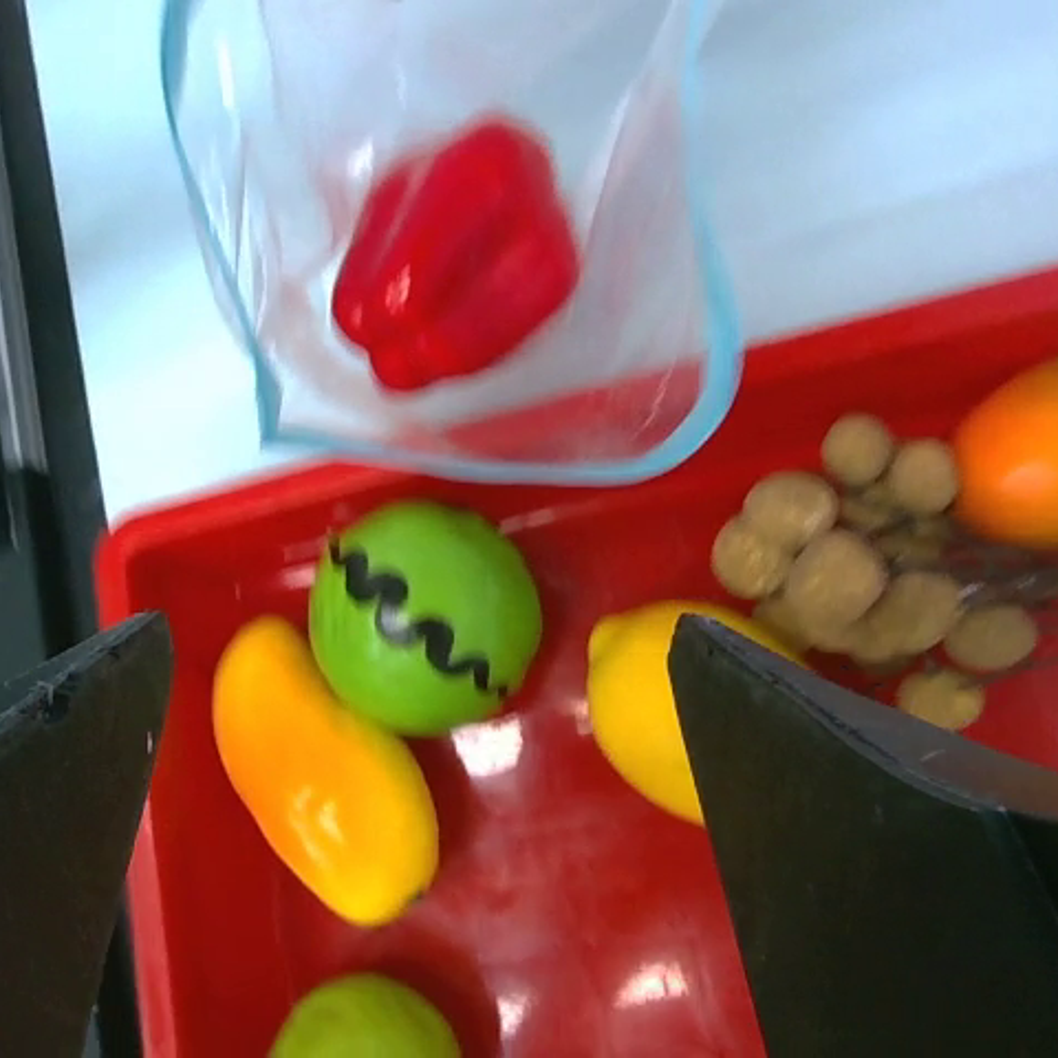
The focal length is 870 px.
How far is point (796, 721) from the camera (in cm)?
9.9
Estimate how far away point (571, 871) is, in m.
0.324
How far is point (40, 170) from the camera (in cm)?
46.5
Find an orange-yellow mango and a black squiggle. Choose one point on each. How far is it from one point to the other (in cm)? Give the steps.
Orange-yellow mango: pixel (325, 768), depth ≈ 30.5 cm
Black squiggle: pixel (435, 640), depth ≈ 27.9 cm
Offset in the image plane ≈ 6.2 cm
Depth offset = 30.5 − 27.9 = 2.6 cm
Total distance = √(offset in the image plane² + depth offset²) = √(6.2² + 2.6²) = 6.7 cm
